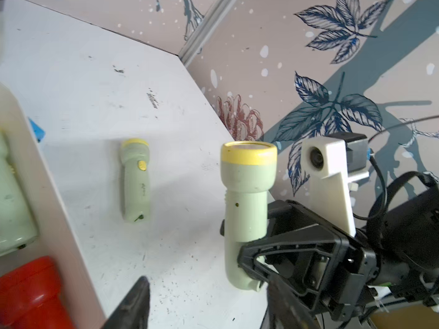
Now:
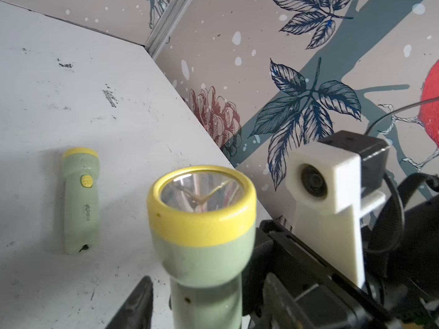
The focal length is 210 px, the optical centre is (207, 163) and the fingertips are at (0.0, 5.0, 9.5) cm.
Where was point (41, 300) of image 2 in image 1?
[110, 253]
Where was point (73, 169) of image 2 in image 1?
[132, 155]
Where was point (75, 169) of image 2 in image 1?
[133, 155]
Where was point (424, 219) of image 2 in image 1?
[415, 206]
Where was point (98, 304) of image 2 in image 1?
[148, 264]
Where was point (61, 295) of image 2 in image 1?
[123, 252]
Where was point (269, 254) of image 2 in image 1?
[289, 216]
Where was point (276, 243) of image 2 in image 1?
[293, 208]
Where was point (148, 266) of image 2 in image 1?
[184, 243]
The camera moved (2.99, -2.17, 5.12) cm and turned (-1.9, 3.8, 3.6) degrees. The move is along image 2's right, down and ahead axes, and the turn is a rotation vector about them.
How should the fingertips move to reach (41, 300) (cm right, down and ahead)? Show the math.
Match in image 1: (110, 253)
Lens distortion: small
With the camera's turn undone = (110, 253) rotated by (1.9, -3.8, -3.6) degrees = (100, 254)
Parallax in x = 100 - 41 = 59 px
Pixels from centre = 100 - 207 = -107 px
Depth = (focal length · move right - pixels from centre · move ahead) / parallax = (210 · 2.99 - (-107) · 5.12) / 59 = (627.9 - (-547.84)) / 59 = 1175.74 / 59 = 19.9 cm
Right of the camera ≈ -15.7 cm
Down from the camera ≈ 12.1 cm
Offset = (right, down, depth) - fingertips = (-15.7, 12.1, 19.9) - (0.0, 5.0, 9.5) = (-15.7, 7.1, 10.4) cm
Would the fingertips close on that exact spot? no
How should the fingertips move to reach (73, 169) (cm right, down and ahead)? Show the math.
Match in image 1: (132, 155)
Lens distortion: small
With the camera's turn undone = (132, 155) rotated by (1.9, -3.8, -3.6) degrees = (115, 153)
Parallax in x = 115 - 73 = 42 px
Pixels from centre = 115 - 207 = -92 px
Depth = (focal length · move right - pixels from centre · move ahead) / parallax = (210 · 2.99 - (-92) · 5.12) / 42 = (627.9 - (-471.04)) / 42 = 1098.94 / 42 = 26.2 cm
Right of the camera = (x - centre x) · depth / focal length = (73 - 207) · 26.2 / 210 = -16.7 cm
Down from the camera = (y - centre y) · depth / focal length = (169 - 163) · 26.2 / 210 = 0.7 cm
Offset = (right, down, depth) - fingertips = (-16.7, 0.7, 26.2) - (0.0, 5.0, 9.5) = (-16.7, -4.3, 16.7) cm
Would the fingertips close on that exact spot? no
